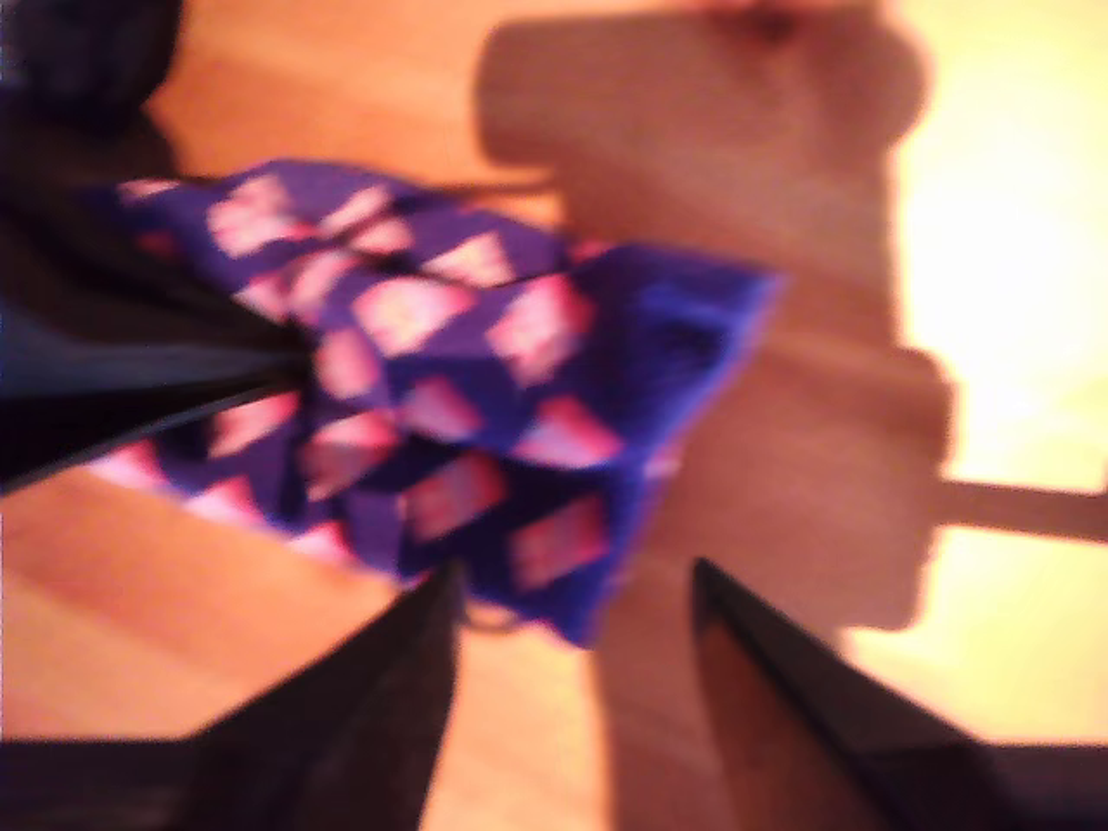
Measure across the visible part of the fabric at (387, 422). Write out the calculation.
True size ≈ 8.9 cm
Opposite edges: (353, 559), (443, 198)
Size in the image = √((443 - 353)² + (559 - 198)²) = 372 px
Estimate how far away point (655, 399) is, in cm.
12.4
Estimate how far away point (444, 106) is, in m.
0.18
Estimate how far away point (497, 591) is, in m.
0.17
